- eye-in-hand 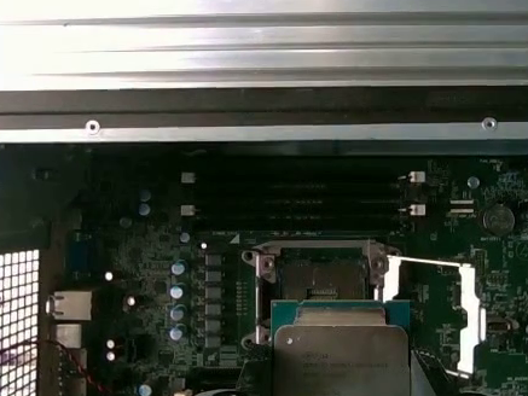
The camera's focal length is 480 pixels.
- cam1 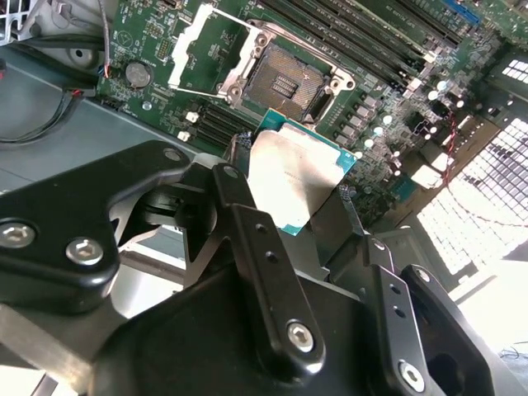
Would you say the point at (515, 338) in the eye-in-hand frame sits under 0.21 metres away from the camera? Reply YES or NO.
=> NO
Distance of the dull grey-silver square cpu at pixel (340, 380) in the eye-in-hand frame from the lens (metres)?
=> 0.146 metres
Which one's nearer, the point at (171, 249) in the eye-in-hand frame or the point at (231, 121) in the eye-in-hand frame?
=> the point at (231, 121) in the eye-in-hand frame
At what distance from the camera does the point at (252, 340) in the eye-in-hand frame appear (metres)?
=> 0.312 metres
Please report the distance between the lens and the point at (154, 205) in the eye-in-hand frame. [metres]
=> 0.323 metres
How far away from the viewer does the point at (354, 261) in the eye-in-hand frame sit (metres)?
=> 0.304 metres
